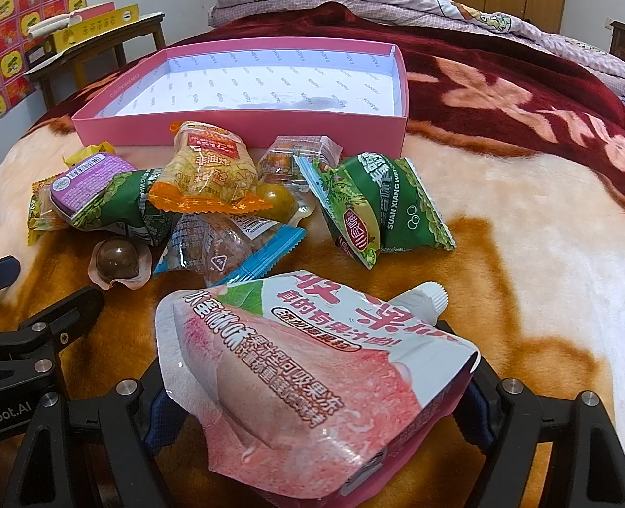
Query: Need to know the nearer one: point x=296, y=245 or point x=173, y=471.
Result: point x=173, y=471
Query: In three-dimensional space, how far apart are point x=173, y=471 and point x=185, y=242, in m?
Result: 0.093
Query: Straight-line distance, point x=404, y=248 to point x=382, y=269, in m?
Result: 0.014
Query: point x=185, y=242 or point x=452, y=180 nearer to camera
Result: point x=185, y=242
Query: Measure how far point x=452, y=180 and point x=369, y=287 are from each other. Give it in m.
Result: 0.095
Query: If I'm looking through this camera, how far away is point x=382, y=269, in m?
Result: 0.134
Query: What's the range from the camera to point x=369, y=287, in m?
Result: 0.129
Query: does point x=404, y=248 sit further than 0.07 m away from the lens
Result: yes
